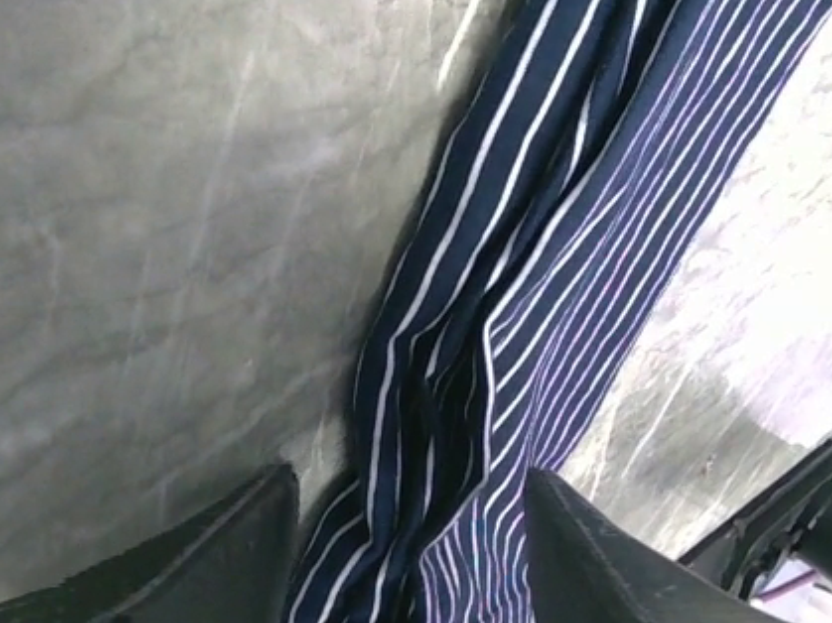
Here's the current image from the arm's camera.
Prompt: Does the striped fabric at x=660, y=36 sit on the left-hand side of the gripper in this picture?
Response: No.

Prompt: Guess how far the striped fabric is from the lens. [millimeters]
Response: 126 mm.

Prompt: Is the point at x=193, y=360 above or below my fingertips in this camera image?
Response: Above.

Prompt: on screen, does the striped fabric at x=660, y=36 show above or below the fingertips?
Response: Above.

